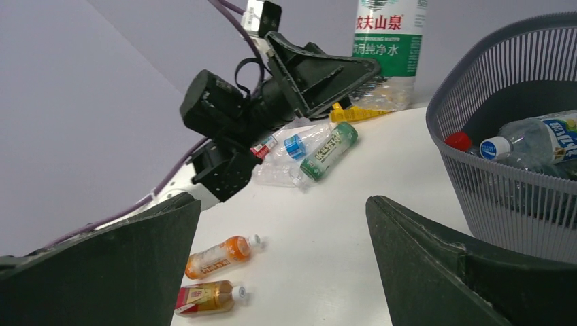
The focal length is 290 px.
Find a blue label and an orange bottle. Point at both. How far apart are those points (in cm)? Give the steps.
Blue label: at (561, 125), depth: about 36.1 cm
Orange bottle: at (229, 254), depth: about 72.8 cm
Gap across the image: about 55.6 cm
Depth gap = 72.8 - 36.1 = 36.7 cm
Distance = sqrt(gap across the image^2 + depth gap^2) = sqrt(55.6^2 + 36.7^2) = 66.6 cm
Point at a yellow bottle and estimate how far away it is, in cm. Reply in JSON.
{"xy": [205, 298], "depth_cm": 67.2}
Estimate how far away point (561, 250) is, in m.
0.359
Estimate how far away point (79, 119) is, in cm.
81.2
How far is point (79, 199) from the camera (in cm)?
78.7
